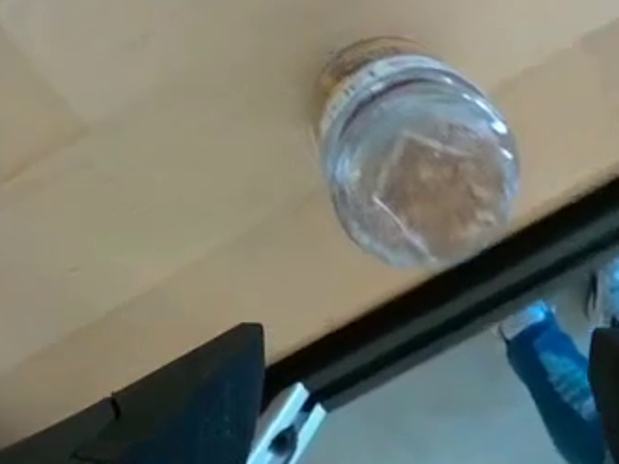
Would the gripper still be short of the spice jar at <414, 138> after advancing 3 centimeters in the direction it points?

no

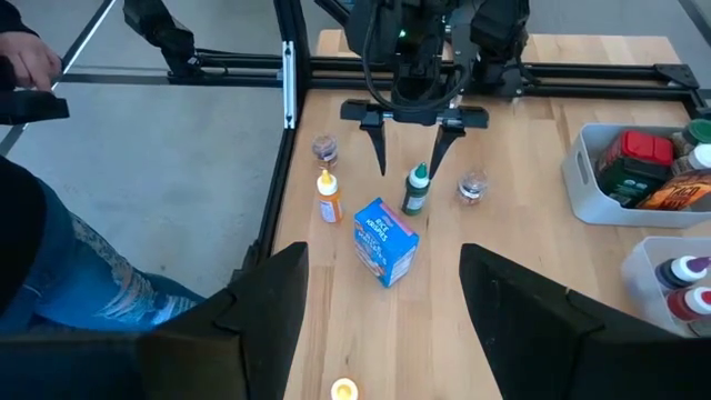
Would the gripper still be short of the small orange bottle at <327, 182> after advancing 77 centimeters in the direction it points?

no

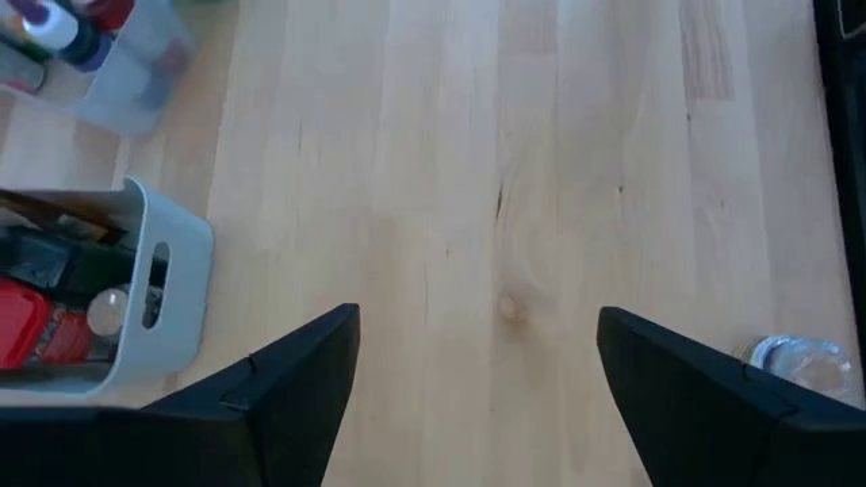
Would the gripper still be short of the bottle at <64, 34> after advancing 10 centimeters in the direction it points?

yes

